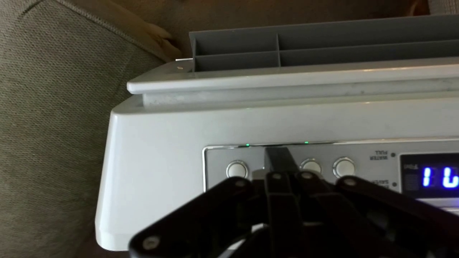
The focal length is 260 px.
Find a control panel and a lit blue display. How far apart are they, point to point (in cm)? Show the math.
Control panel: at (362, 150), depth ≈ 17.9 cm
Lit blue display: at (435, 175), depth ≈ 17.5 cm
Difference in the image plane ≈ 5.0 cm
Depth difference = 17.9 - 17.5 = 0.4 cm
Straight-line distance = √(difference in the image plane² + depth difference²) = √(5.0² + 0.4²) = 5.0 cm
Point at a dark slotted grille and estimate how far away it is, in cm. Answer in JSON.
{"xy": [322, 44], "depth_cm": 24.1}
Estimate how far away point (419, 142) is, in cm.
17.5
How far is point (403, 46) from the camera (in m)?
0.228
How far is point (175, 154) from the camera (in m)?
0.194
